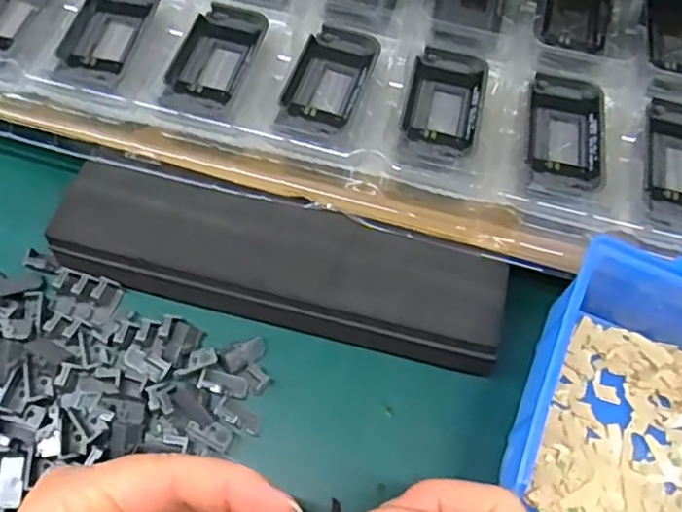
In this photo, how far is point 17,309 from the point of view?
308 millimetres

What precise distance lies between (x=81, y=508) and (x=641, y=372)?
252mm

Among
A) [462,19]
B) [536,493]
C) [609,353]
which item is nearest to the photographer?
[536,493]

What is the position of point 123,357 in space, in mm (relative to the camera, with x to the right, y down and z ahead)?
(-104, 49, 301)

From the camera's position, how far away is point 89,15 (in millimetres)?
332

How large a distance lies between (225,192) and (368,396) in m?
0.13

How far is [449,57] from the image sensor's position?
0.33 meters

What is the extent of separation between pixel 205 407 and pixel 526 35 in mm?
259

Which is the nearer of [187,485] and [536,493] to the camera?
[187,485]

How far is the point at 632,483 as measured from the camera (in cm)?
28.2

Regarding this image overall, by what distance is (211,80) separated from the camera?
0.32 meters

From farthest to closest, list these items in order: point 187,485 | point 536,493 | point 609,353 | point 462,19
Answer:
point 462,19 > point 609,353 > point 536,493 > point 187,485

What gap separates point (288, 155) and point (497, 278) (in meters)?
0.11

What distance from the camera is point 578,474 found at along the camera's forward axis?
28.1 cm

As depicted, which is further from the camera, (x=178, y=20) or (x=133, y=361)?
(x=178, y=20)

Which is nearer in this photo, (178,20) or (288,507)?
(288,507)

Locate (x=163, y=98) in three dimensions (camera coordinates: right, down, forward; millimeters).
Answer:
(-86, -76, 306)

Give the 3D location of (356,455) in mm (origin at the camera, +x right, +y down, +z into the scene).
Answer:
(8, 97, 306)

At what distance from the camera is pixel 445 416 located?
308mm

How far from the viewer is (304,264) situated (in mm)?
299

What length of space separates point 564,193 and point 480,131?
1.95 inches

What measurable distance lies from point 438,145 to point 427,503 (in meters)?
0.16

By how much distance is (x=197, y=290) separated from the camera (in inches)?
11.69
